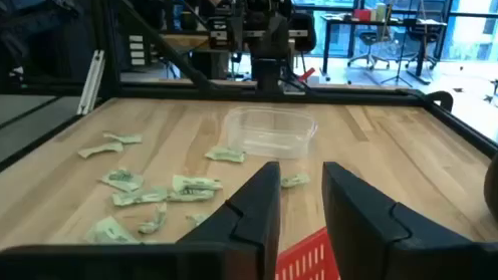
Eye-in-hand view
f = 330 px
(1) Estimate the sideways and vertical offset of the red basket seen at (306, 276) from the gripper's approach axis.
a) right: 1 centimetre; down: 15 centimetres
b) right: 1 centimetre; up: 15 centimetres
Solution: a) right: 1 centimetre; down: 15 centimetres
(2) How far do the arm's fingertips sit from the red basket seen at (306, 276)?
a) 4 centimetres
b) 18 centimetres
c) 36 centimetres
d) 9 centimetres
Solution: b) 18 centimetres
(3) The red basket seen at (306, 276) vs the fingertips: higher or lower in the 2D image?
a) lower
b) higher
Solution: a) lower
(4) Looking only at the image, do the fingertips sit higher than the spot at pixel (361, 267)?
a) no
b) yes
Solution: b) yes
